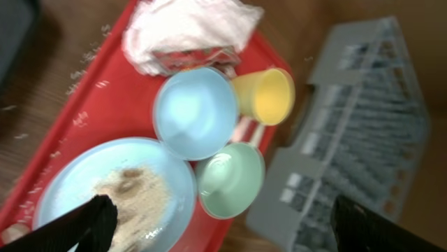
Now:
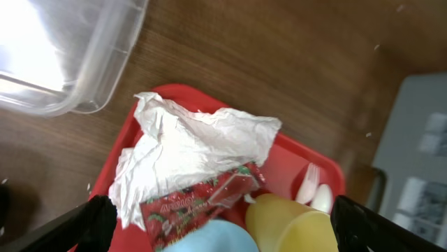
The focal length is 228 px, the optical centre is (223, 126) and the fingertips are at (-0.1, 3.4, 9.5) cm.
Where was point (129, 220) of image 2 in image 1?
[142, 62]
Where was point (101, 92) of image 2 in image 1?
out of view
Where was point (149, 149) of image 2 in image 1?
[162, 3]
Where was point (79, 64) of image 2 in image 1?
out of view
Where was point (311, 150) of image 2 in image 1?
[275, 51]
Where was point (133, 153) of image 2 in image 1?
[150, 5]
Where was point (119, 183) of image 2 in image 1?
[136, 28]
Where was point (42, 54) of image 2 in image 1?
out of view
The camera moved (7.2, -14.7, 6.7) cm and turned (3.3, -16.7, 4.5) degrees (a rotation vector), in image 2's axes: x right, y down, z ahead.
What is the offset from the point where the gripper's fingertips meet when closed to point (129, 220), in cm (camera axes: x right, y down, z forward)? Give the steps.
Match in image 1: (142, 62)
Lens distortion: small
Corrected for the turn = (142, 62) rotated by (-3.3, 16.7, -4.5) degrees = (208, 83)
Shift in y = 83 - 220 = -137 px
Pixels from centre = 83 - 126 = -43 px
Depth = (focal length * move down - pixels from centre * move ahead) / shift = (228 * (-14.7) - (-43) * 6.7) / (-137) = (-3351.6 - (-288.1)) / (-137) = -3063.5 / (-137) = 22.4 cm
Right of the camera = (x - centre x) * depth / focal length = (129 - 223) * 22.4 / 228 = -9.2 cm
Down from the camera = (y - centre y) * depth / focal length = (220 - 126) * 22.4 / 228 = 9.2 cm
From the fingertips = (right, down, depth) - fingertips = (-9.2, 9.2, 22.4) - (-0.1, 3.4, 9.5) = (-9.1, 5.8, 12.9) cm
Would closing now pinch that exact spot? no
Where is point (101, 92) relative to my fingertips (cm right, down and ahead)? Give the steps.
Match in image 1: out of view, so can't triangulate
Depth by eye ≈ 22.0 cm
Right of the camera = (x - centre x) * depth / focal length = (101 - 223) * 22.0 / 228 = -11.8 cm
Down from the camera = (y - centre y) * depth / focal length = (92 - 126) * 22.0 / 228 = -3.3 cm
From the fingertips = (right, down, depth) - fingertips = (-11.8, -3.3, 22.0) - (-0.1, 3.4, 9.5) = (-11.7, -6.7, 12.5) cm
Would closing now pinch that exact spot? no
